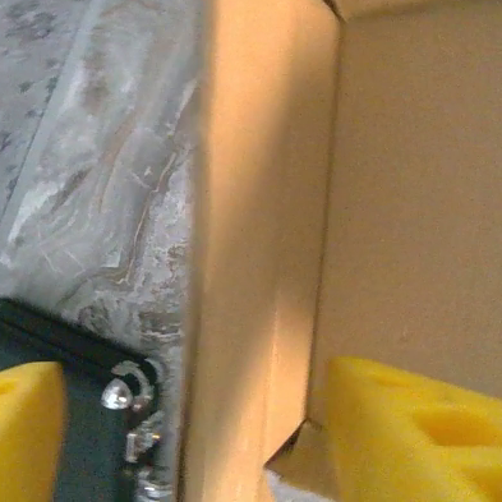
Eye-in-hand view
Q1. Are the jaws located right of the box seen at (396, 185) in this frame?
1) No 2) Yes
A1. 1) No

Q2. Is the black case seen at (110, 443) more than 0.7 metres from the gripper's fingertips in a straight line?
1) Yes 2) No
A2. 2) No

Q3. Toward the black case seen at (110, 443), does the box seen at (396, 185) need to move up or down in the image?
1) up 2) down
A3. 2) down

